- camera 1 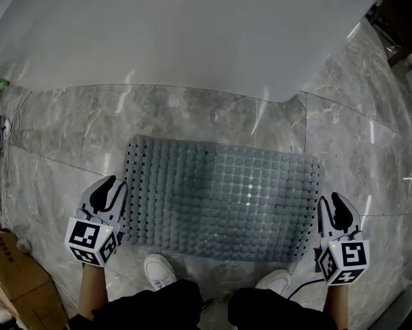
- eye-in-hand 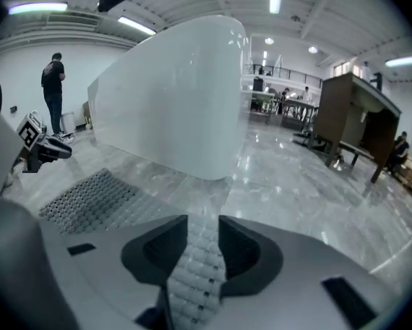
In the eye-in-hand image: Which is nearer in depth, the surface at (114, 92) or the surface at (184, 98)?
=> the surface at (184, 98)
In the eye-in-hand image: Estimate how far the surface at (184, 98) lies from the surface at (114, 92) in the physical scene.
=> about 501 mm
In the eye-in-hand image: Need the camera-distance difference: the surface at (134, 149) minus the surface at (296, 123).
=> about -1821 mm
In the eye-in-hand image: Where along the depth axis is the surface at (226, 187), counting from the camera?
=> about 388 mm
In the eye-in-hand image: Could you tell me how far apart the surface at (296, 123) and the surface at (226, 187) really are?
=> about 3296 mm
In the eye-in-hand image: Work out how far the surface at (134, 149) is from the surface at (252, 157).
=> about 671 mm
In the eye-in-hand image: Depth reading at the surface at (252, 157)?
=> about 635 mm
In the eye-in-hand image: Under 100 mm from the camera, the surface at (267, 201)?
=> no
